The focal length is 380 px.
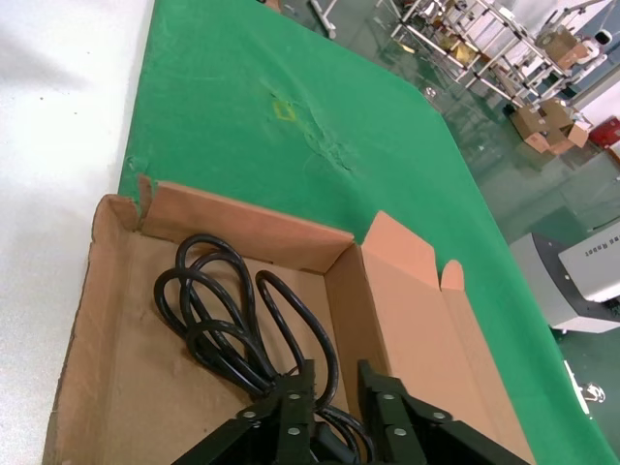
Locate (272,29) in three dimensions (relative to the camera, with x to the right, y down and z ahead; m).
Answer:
(-0.064, -0.331, 0.608)

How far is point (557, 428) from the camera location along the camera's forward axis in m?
0.430

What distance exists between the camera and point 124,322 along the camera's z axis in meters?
0.245

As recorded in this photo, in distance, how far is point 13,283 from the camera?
23.2 centimetres

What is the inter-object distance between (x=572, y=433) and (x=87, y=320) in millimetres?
518

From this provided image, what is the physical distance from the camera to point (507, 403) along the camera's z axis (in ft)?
1.341

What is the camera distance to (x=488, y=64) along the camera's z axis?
13.435 feet

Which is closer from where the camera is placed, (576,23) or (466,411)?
(466,411)

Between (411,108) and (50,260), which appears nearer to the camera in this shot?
(50,260)

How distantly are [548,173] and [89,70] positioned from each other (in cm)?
456.4

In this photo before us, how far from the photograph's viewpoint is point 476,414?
14.42 inches

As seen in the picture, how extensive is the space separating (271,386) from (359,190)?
0.953 ft

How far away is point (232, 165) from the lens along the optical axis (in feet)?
1.270

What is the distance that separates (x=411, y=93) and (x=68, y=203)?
2.275 feet

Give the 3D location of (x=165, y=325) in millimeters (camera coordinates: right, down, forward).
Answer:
(-101, 62, 259)

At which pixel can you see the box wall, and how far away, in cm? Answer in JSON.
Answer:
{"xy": [242, 228], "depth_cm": 30.2}

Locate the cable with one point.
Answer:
[218,319]

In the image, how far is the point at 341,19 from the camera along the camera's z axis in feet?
11.132

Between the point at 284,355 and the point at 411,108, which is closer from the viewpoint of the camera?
the point at 284,355
